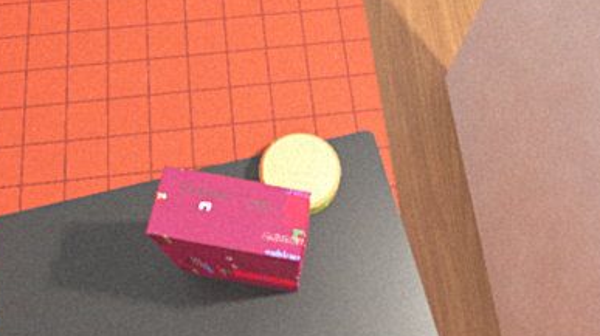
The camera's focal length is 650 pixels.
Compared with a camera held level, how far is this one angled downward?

72 deg

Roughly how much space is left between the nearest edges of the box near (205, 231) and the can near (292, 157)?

0.022 m

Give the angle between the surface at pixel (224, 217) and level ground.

0 deg

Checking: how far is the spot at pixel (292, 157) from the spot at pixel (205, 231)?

0.199 m

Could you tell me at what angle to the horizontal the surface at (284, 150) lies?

1 deg

